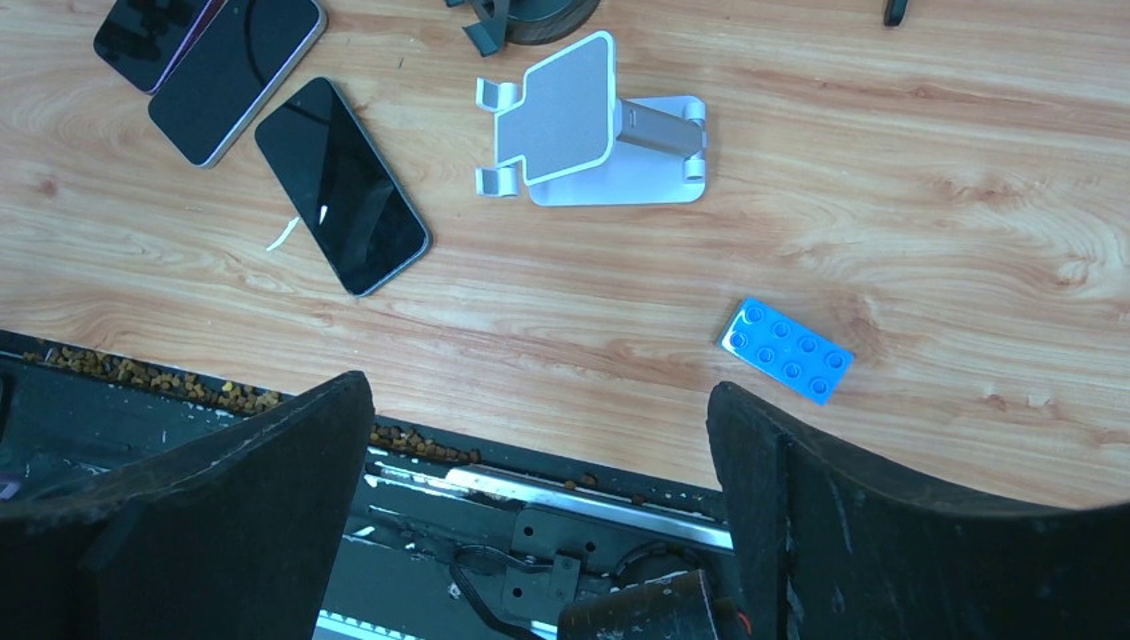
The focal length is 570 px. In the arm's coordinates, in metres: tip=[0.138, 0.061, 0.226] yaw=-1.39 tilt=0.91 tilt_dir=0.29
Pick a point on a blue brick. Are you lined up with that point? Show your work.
Blue brick: pixel (806, 363)
Where the gripper would land if lowered vertically: (603, 354)
Gap right in the picture ≈ 0.112 m
Gap up in the picture ≈ -0.003 m
Picture right, in the arm's axes = (cos(yaw), sin(yaw)) = (cos(-1.39), sin(-1.39)) = (0.180, -0.984)
Picture up, in the arm's axes = (-sin(yaw), cos(yaw)) = (0.984, 0.180)
Move = gap right × picture right + gap up × picture up = 0.112 × (0.180, -0.984) + (-0.003) × (0.984, 0.180) = (0.017, -0.111) m
Target = tip + move = (0.138, 0.061) + (0.017, -0.111) = (0.155, -0.050) m
Length of the move = √(0.017² + (-0.111)²) = 0.112 m
Lined up (within 0.02 m)? 0.112 ≥ 0.02, so no
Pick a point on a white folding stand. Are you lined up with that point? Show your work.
White folding stand: pixel (609, 150)
Where the gripper would land if lowered vertically: (603, 354)
Gap right in the picture ≈ 0.012 m
Gap up in the picture ≈ 0.098 m
Picture right, in the arm's axes = (cos(yaw), sin(yaw)) = (cos(-1.39), sin(-1.39)) = (0.180, -0.984)
Picture up, in the arm's axes = (-sin(yaw), cos(yaw)) = (0.984, 0.180)
Move = gap right × picture right + gap up × picture up = 0.012 × (0.180, -0.984) + 0.098 × (0.984, 0.180) = (0.099, 0.006) m
Target = tip + move = (0.138, 0.061) + (0.099, 0.006) = (0.237, 0.067) m
Length of the move = √(0.099² + 0.006²) = 0.099 m
Lined up (within 0.02 m)? 0.099 ≥ 0.02, so no
